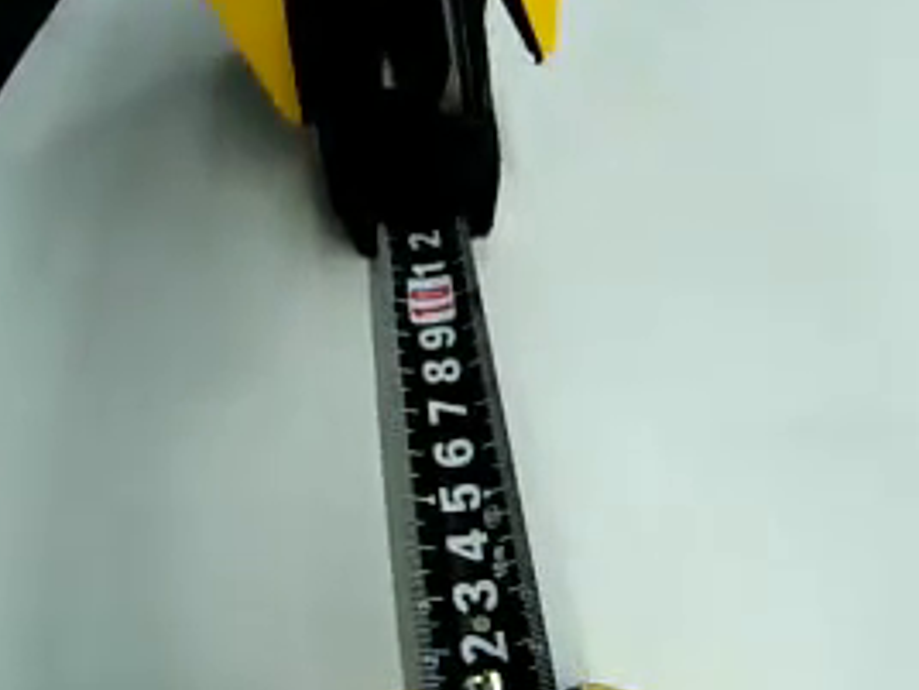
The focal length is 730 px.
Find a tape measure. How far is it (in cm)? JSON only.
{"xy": [468, 585], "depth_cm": 13.0}
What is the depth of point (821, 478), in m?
0.151
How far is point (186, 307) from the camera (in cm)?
18.6
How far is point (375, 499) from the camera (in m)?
0.154
